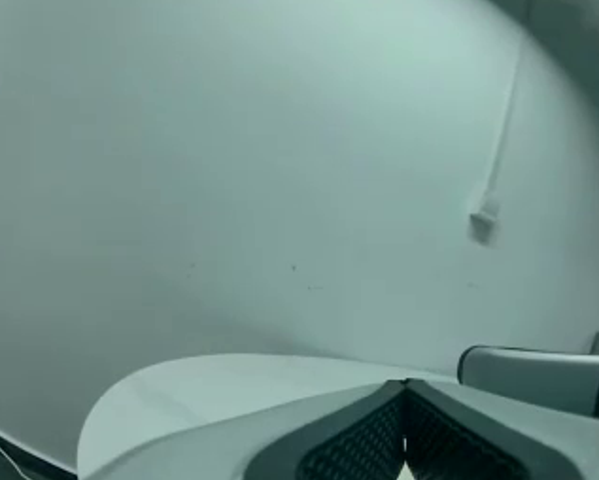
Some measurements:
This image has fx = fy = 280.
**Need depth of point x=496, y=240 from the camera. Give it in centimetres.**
81.5 centimetres

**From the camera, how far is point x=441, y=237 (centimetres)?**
79.6 centimetres

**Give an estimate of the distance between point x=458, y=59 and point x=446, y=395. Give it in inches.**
42.1 inches

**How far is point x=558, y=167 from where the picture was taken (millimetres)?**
826 millimetres

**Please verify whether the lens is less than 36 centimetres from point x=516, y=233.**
No

